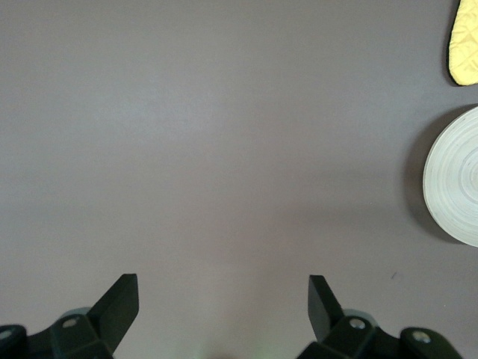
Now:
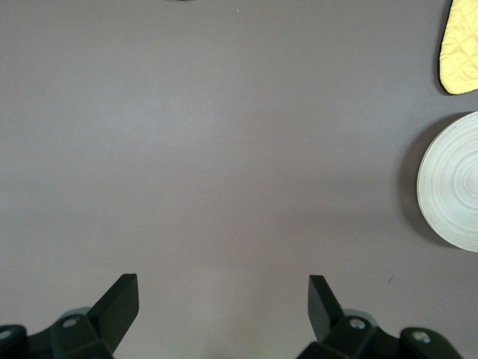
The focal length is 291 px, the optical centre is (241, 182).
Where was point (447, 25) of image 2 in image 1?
[458, 12]
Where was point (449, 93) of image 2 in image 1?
[458, 84]
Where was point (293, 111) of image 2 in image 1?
[296, 102]
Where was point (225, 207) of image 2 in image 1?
[226, 202]
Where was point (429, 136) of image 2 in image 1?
[436, 129]
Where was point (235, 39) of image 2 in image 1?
[236, 27]
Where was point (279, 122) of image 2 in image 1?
[282, 114]
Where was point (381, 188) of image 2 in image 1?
[386, 182]
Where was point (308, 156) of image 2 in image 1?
[312, 149]
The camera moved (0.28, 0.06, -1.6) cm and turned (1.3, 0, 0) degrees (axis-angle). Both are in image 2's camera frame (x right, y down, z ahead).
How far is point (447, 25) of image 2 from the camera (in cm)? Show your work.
In image 1: (458, 12)
Lens distortion: small
With the camera's turn undone = (458, 12) rotated by (-1.3, 0, 0) degrees = (455, 21)
Parallax in x = 455 − 447 = 8 px, too small to triangulate
Depth ≈ 57.2 cm
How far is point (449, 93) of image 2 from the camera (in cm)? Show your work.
In image 1: (458, 84)
Lens distortion: small
With the camera's turn undone = (458, 84) rotated by (-1.3, 0, 0) degrees = (456, 91)
Parallax in x = 456 − 449 = 7 px, too small to triangulate
Depth ≈ 59.1 cm
